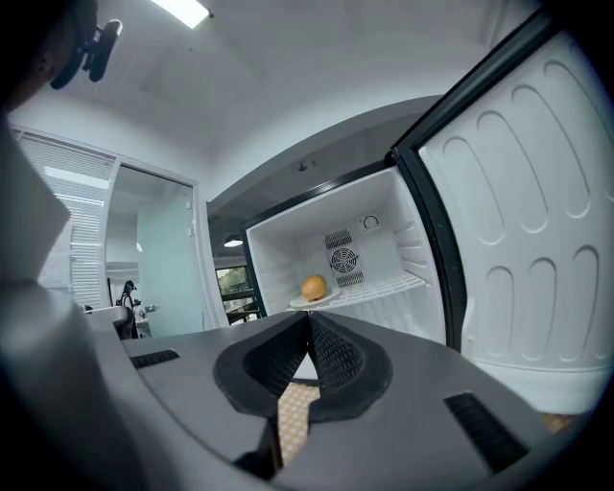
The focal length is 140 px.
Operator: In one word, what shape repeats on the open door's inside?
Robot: Arches
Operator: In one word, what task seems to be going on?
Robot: Fetching
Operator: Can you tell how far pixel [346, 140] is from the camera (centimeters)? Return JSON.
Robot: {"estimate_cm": 244.6}
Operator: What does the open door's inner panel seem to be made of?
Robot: White plastic
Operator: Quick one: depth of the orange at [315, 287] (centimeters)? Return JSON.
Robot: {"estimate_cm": 38.6}
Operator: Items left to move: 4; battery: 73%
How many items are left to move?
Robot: 4 items
